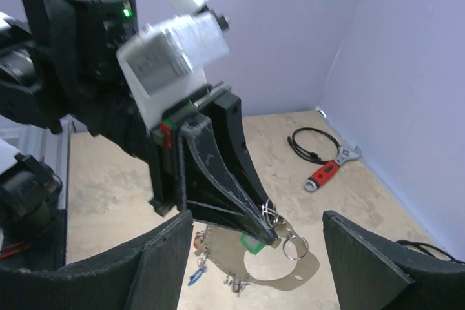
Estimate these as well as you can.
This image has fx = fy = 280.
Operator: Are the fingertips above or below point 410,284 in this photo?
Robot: above
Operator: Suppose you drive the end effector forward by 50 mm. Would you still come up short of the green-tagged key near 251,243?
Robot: nope
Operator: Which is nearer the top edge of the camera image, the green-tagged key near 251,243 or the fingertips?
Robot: the fingertips
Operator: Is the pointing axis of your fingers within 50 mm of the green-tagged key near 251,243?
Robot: nope
